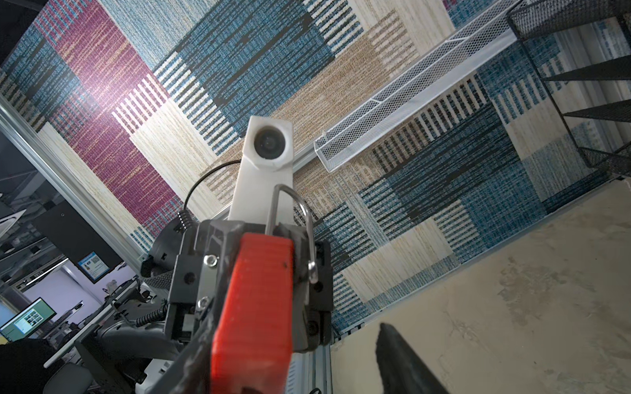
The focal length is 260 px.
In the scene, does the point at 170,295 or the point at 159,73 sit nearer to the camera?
the point at 170,295

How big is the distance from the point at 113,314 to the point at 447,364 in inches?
20.94

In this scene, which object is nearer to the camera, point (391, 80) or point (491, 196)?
point (391, 80)

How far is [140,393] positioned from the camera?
373 millimetres

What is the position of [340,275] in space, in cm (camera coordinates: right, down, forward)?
(6.2, 19.0, 69.6)

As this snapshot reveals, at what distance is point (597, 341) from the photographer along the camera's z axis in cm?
38.2

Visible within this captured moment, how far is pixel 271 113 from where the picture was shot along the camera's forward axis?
1.850 ft

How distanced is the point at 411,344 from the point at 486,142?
16.56 inches

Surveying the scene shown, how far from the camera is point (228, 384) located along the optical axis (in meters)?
0.076

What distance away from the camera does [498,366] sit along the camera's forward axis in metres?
0.426

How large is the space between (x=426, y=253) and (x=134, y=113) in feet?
2.444

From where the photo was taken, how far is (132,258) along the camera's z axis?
64.6 cm

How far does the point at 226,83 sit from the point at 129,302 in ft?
1.362

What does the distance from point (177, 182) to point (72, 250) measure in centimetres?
41.0

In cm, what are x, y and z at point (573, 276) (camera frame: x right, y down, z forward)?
(41.3, 12.0, 46.0)

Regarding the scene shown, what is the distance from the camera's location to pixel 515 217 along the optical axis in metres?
0.641

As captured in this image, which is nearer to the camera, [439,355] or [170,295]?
[170,295]

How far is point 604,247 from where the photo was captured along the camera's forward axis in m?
0.466

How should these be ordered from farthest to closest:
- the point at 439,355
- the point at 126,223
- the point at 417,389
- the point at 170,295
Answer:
the point at 126,223 → the point at 439,355 → the point at 170,295 → the point at 417,389

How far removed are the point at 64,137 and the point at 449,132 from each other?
2.840 feet

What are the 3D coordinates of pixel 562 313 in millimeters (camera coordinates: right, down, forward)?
(369, 164, 430)

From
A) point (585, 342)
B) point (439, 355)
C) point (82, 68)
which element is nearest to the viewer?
point (585, 342)

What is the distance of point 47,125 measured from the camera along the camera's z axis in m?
0.566
